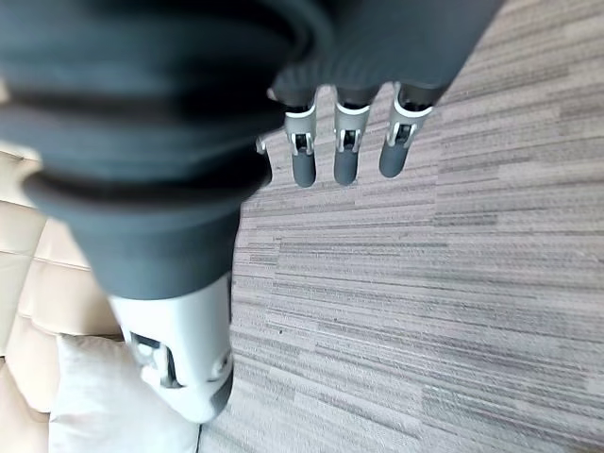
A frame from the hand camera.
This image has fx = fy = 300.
**Question:** Give the depth of pixel (334, 347) relative to the camera.
**Answer:** ~0.703 m

**Question:** Pixel (550, 321) is how far from the camera?
**Answer:** ~0.495 m

**Question:** Of the two, pixel (226, 431) and pixel (193, 304), which is closest to the camera?
**Answer:** pixel (193, 304)

**Question:** Tell me the distance between pixel (356, 116) and pixel (193, 304).
**Answer:** ~0.120 m

